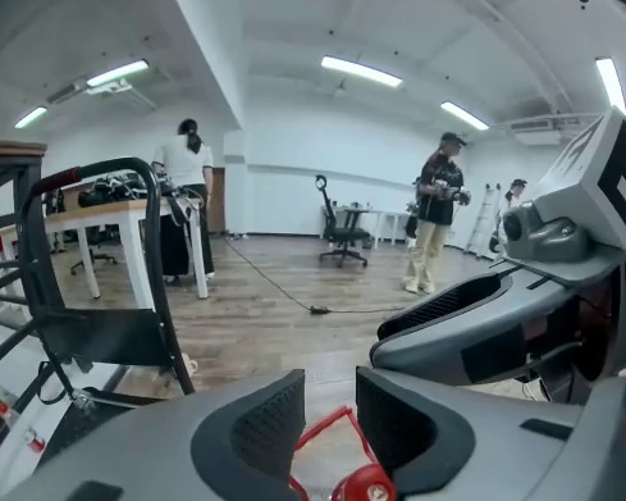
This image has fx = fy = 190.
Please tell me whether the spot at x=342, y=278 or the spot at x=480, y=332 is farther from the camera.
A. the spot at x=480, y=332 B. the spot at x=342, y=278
B. the spot at x=342, y=278
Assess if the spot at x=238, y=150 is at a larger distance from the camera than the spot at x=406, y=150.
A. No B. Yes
A. No
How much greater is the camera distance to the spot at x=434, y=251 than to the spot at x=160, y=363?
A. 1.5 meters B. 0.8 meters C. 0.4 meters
A. 1.5 meters
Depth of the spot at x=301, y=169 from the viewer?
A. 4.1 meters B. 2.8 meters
A. 4.1 meters
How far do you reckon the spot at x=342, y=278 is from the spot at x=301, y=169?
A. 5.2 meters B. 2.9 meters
B. 2.9 meters
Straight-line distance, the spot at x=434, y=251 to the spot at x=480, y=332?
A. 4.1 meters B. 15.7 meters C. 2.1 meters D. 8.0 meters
C. 2.1 meters
